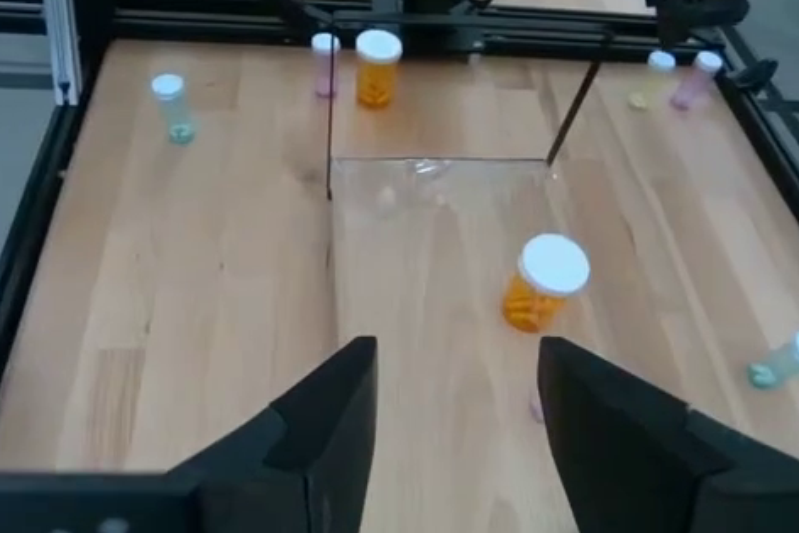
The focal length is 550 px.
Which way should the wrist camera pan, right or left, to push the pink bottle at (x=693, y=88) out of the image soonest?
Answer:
Left
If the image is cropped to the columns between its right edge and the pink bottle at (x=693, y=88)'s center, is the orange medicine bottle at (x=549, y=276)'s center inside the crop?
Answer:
No
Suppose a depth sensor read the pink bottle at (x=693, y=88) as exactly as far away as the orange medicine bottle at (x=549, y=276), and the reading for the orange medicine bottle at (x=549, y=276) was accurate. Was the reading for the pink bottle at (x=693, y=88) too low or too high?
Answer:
Too low
